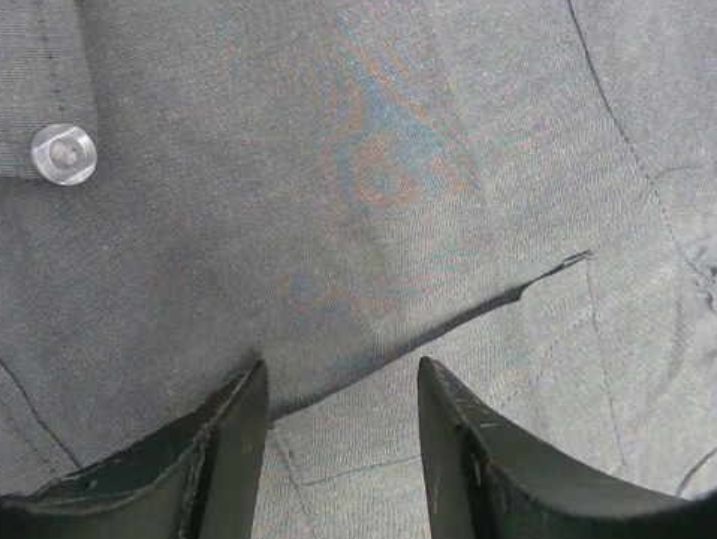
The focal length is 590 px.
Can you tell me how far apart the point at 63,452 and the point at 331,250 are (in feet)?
0.27

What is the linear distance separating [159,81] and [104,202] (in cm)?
3.0

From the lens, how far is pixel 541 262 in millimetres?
186

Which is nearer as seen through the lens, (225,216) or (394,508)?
(225,216)

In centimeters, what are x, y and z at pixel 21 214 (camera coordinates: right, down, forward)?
(-7.3, -1.2, 12.5)

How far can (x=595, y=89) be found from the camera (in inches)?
7.27

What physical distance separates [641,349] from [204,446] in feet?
0.56

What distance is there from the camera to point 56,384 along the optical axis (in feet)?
0.43

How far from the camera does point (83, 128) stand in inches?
4.86

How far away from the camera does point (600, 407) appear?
8.02 inches

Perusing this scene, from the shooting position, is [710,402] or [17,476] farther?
[710,402]

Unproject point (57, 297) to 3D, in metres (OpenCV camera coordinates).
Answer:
(-0.067, 0.006, 0.129)

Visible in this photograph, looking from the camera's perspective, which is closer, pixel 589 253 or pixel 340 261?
pixel 340 261

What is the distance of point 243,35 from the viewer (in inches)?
5.52

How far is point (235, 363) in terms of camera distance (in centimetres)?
14.8

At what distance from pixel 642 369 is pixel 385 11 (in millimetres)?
149

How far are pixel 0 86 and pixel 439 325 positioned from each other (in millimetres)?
122

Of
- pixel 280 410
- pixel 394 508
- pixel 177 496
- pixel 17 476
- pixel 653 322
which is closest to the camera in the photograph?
pixel 177 496

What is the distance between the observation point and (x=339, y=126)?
15.3 centimetres

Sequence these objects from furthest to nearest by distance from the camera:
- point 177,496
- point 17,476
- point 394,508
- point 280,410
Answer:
point 394,508 > point 280,410 > point 17,476 > point 177,496

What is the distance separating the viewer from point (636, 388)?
209 millimetres

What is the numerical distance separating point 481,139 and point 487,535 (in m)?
0.12

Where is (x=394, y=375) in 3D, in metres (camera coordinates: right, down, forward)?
(0.010, 0.030, 0.167)
